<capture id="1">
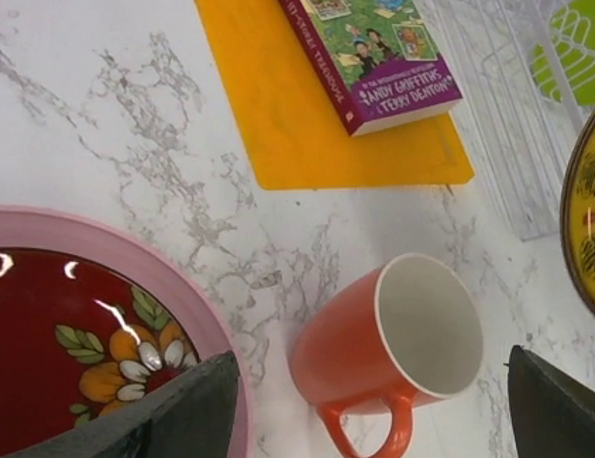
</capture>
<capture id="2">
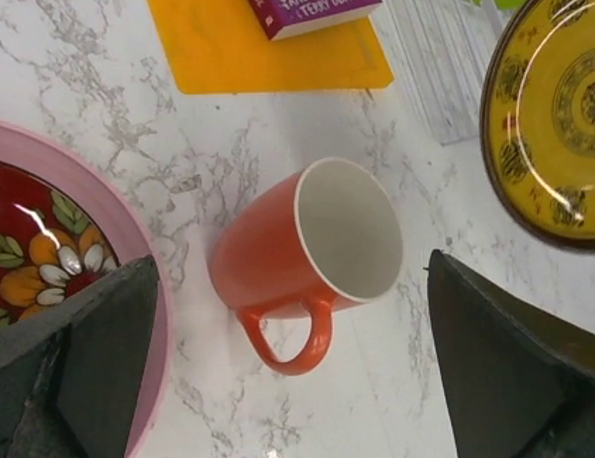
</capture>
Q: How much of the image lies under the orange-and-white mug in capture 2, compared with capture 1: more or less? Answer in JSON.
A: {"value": "more"}
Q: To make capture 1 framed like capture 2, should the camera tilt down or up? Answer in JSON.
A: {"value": "down"}
